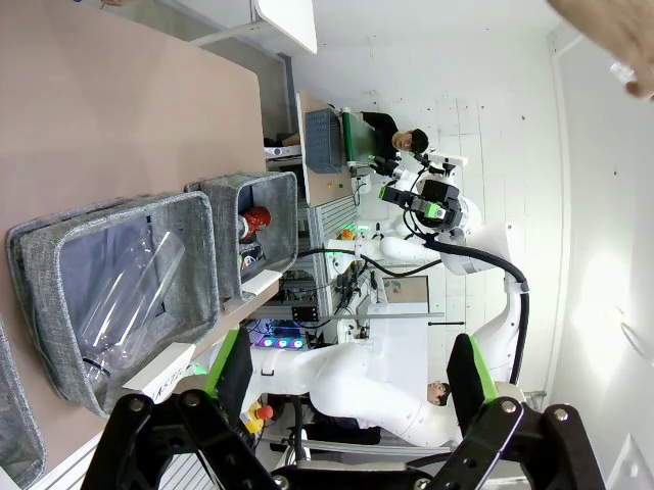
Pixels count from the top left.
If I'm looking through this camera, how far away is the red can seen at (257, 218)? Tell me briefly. I'd estimate 77.9 cm.
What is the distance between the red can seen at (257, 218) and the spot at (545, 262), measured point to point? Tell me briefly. It's about 299.2 cm.
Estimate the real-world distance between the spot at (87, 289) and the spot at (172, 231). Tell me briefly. About 17.1 cm, straight-line.
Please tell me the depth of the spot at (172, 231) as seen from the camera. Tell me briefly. It's roughly 54.8 cm from the lens.
